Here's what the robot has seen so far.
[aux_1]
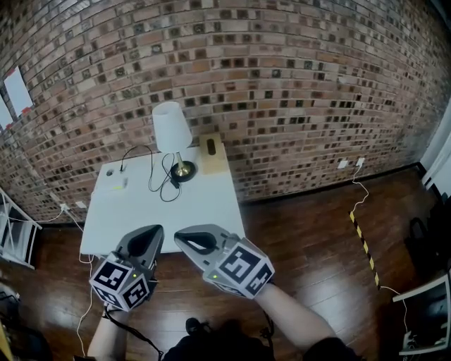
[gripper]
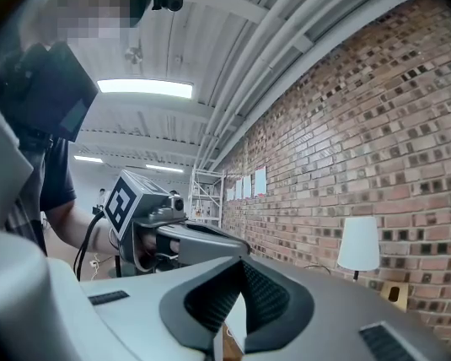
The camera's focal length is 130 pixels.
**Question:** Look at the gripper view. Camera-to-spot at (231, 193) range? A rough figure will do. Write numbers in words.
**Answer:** two hundred nine centimetres

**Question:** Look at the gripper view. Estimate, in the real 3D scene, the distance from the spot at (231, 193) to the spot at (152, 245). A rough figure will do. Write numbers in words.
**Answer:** one hundred ninety-seven centimetres

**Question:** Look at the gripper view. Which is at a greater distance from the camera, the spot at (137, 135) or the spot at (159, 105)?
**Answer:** the spot at (137, 135)

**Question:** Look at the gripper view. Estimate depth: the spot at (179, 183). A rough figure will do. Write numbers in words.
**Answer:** four hundred forty-six centimetres

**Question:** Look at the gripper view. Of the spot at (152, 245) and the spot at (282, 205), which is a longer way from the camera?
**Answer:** the spot at (282, 205)

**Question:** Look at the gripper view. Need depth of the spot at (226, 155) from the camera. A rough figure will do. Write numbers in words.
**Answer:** two hundred seventy-five centimetres

